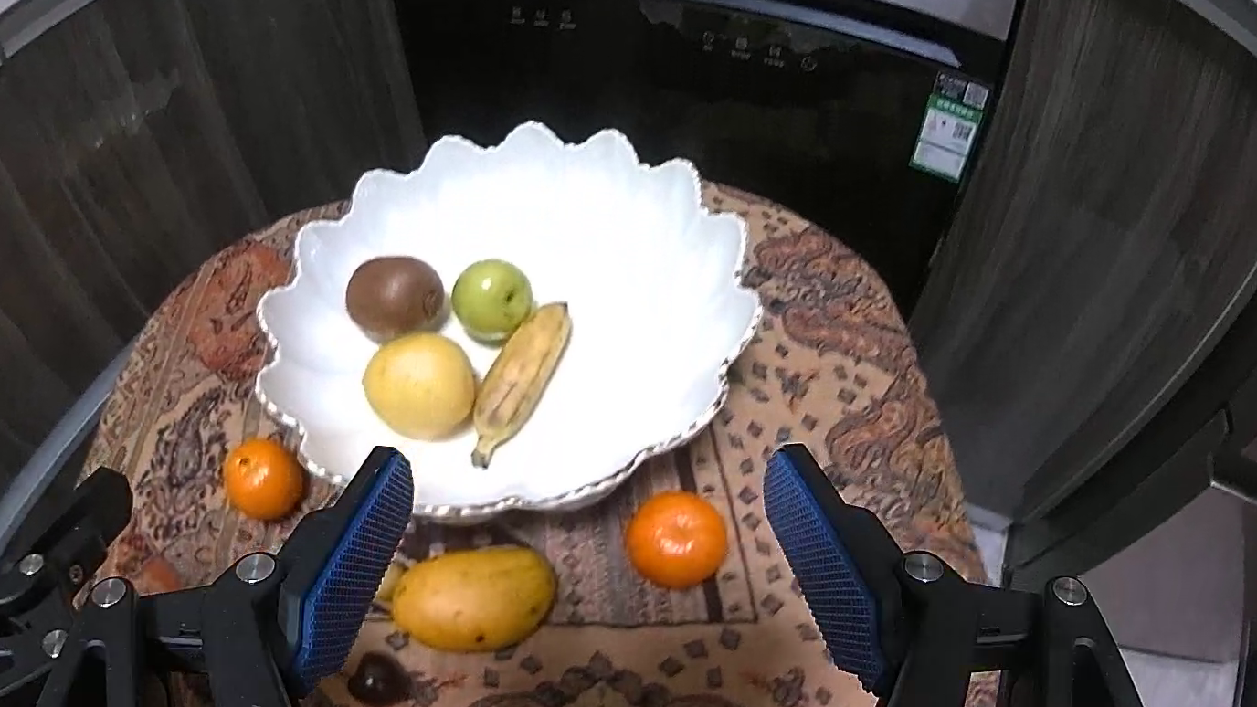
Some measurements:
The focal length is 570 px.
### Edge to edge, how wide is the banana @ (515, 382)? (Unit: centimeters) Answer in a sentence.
The banana @ (515, 382) measures 3.1 cm across.

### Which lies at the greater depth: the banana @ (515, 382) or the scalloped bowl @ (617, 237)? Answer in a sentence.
In this photo, of the banana @ (515, 382) and the scalloped bowl @ (617, 237), the more distant one is the scalloped bowl.

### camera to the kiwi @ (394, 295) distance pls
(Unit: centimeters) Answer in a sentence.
From the viewpoint of this photo, the kiwi @ (394, 295) is 32.2 cm away.

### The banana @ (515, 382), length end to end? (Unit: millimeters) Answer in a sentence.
The true length of the banana @ (515, 382), not its pixel size, is 104 mm.

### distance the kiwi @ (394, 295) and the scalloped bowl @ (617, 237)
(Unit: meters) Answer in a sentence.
Measured in 3D, the distance from the kiwi @ (394, 295) to the scalloped bowl @ (617, 237) is 0.152 m.

